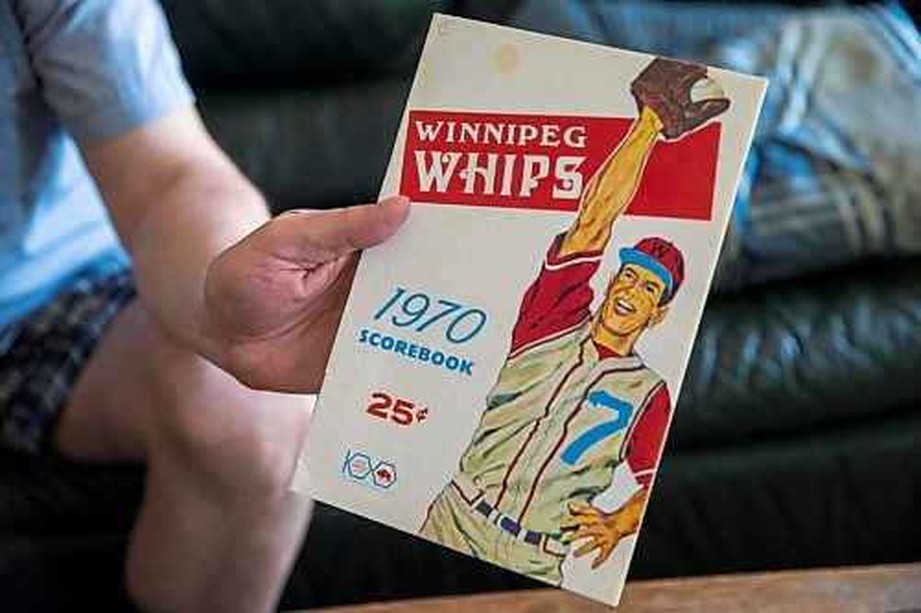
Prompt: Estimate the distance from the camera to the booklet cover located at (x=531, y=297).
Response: 83.6 centimeters

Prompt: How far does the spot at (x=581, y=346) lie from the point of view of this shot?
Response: 83.1 centimeters

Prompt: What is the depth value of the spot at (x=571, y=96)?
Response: 84.1 centimeters

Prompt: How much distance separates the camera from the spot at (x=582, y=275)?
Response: 82.7 centimeters

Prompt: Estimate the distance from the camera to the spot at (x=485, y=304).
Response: 84.1 centimeters

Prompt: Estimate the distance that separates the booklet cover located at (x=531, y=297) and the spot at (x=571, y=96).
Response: 9.0 centimeters

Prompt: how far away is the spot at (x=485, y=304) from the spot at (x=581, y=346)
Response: 4.6 centimeters

